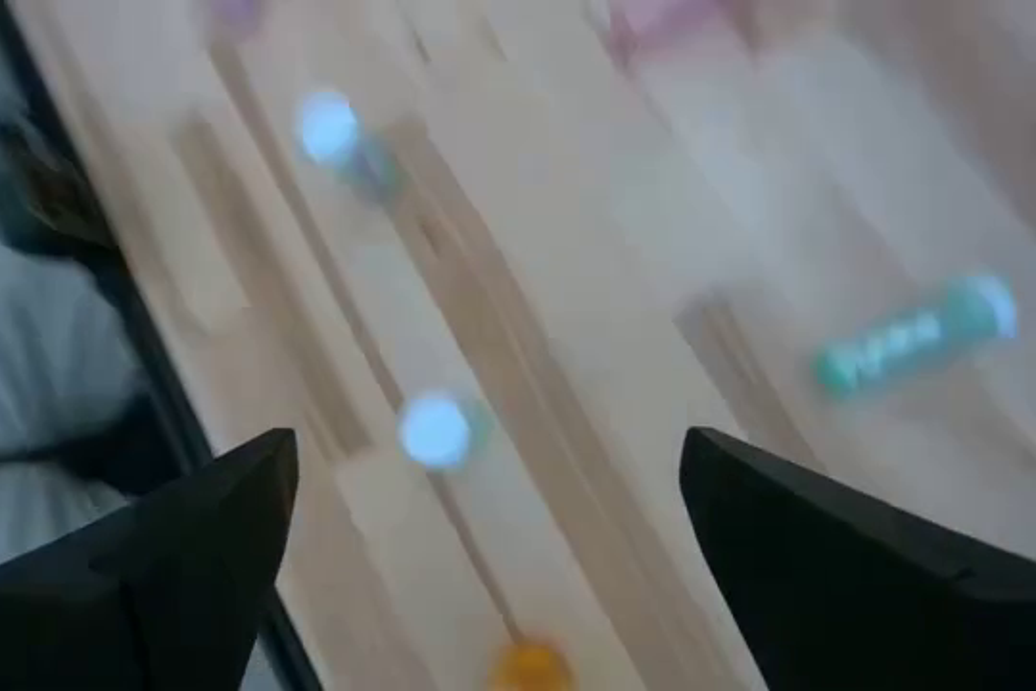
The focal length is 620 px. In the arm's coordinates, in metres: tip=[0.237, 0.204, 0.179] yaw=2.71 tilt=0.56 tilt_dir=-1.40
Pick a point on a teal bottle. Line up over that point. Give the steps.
Teal bottle: at (969, 317)
Spot straight below the gripper: (592, 426)
Error right in the image ≈ 0.145 m
Error up in the image ≈ 0.045 m
Image right, in the arm's axes = (cos(yaw), sin(yaw)) = (cos(2.71), sin(2.71)) = (-0.908, 0.418)
Image up, in the arm's axes = (-sin(yaw), cos(yaw)) = (-0.418, -0.908)
Move = error right × image right + error up × image up = 0.145 × (-0.908, 0.418) + 0.045 × (-0.418, -0.908) = (-0.150, 0.020) m
New position = tip + move = (0.237, 0.204) + (-0.150, 0.020) = (0.087, 0.224) m
Distance to move = √((-0.150)² + 0.020²) = 0.151 m
Lined up before moving (within 0.02 m)? 0.151 ≥ 0.02, so no
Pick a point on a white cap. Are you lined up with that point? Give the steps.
White cap: at (330, 127)
Spot straight below the gripper: (592, 426)
Error right in the image ≈ -0.097 m
Error up in the image ≈ 0.124 m
Image right, in the arm's axes = (cos(yaw), sin(yaw)) = (cos(2.71), sin(2.71)) = (-0.908, 0.418)
Image up, in the arm's axes = (-sin(yaw), cos(yaw)) = (-0.418, -0.908)
Move = error right × image right + error up × image up = -0.097 × (-0.908, 0.418) + 0.124 × (-0.418, -0.908) = (0.036, -0.153) m
New position = tip + move = (0.237, 0.204) + (0.036, -0.153) = (0.273, 0.051) m
Distance to move = √(0.036² + (-0.153)²) = 0.157 m
Lined up (within 0.02 m)? 0.157 ≥ 0.02, so no
